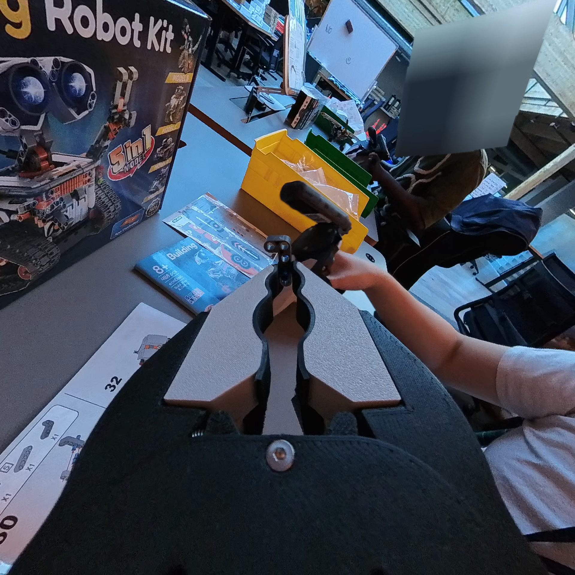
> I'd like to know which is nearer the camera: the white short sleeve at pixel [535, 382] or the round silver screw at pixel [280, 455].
round silver screw
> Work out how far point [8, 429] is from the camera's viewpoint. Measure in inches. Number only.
6
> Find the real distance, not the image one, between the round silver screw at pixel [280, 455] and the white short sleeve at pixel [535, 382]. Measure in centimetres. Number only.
47
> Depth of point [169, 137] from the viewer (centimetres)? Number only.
26
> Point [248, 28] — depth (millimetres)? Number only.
3366
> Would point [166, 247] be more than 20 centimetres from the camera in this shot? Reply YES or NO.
YES
